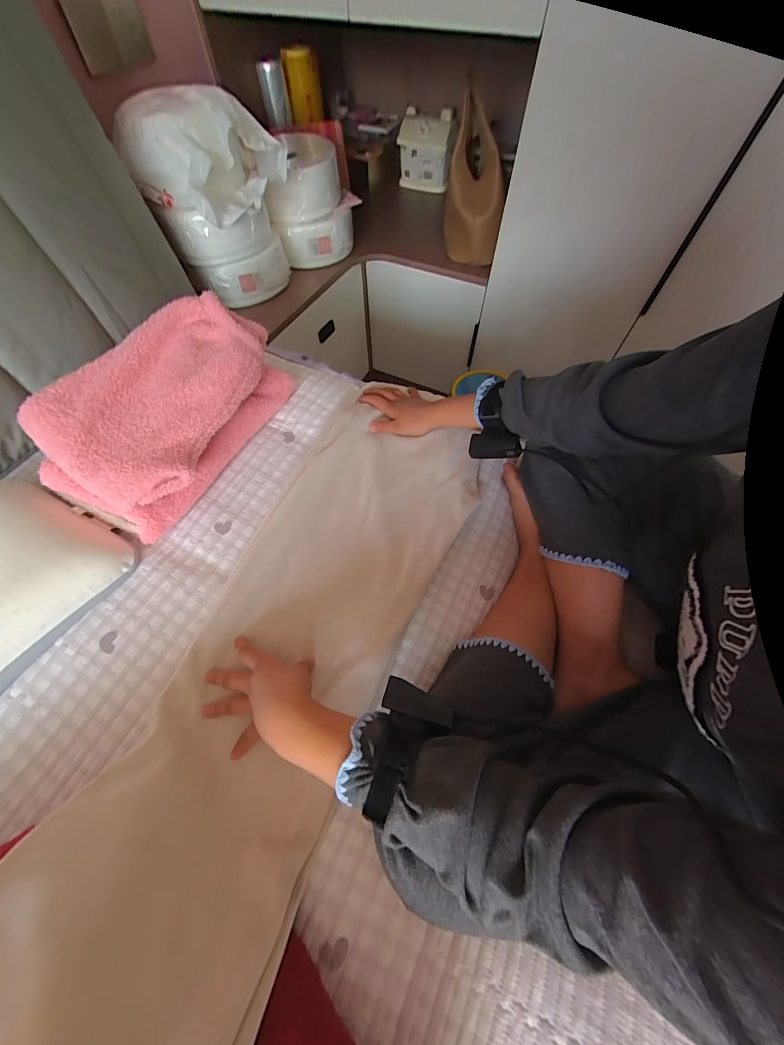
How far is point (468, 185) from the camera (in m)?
0.831
